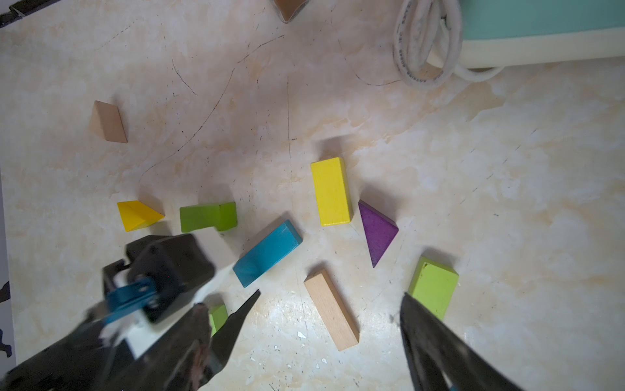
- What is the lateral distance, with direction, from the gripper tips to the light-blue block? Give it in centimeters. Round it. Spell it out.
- left: three centimetres
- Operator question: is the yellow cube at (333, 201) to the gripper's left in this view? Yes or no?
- no
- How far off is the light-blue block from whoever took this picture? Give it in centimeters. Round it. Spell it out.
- twenty-five centimetres
